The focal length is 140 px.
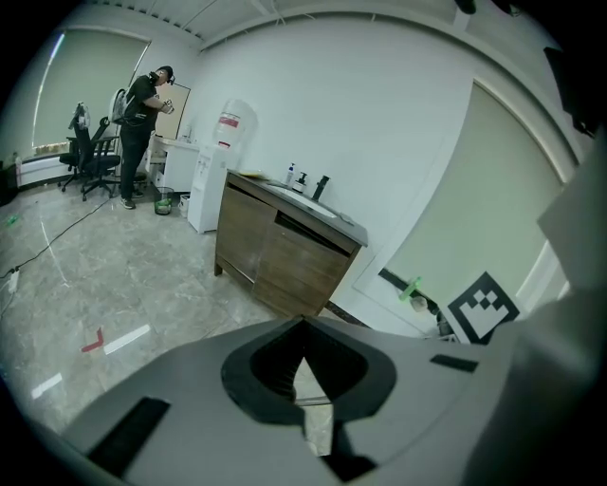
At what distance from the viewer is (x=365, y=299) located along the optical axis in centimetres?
105.6

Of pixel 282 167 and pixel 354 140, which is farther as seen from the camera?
pixel 282 167

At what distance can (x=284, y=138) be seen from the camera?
1000mm

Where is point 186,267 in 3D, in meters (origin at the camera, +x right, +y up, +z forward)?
(-0.876, -0.173, 0.913)

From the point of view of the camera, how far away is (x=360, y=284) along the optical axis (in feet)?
3.42

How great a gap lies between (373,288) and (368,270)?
0.16 m

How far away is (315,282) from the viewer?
0.64 meters

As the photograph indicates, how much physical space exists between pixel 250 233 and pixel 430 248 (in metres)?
1.30

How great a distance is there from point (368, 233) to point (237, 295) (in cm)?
102.3

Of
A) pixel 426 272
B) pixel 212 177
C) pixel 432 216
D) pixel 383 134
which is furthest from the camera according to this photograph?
pixel 212 177

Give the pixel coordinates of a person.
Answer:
(143, 101)

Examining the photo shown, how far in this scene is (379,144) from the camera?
0.75 m

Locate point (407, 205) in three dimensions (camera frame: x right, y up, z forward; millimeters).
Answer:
(683, 252, 784)

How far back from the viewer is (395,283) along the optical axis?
1.12m

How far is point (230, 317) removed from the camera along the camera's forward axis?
78.4 cm

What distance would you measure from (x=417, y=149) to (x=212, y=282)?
1.67 metres

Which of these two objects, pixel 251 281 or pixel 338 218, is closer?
pixel 338 218

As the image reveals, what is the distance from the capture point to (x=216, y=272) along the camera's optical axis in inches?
38.69
